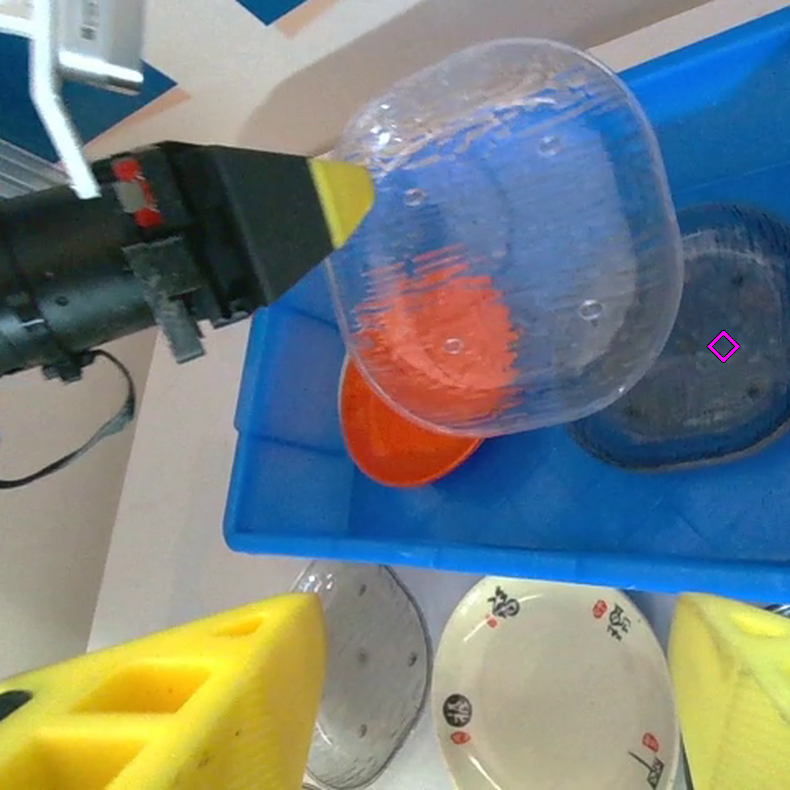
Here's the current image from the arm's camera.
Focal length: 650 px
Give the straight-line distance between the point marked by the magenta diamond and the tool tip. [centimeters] 27.2
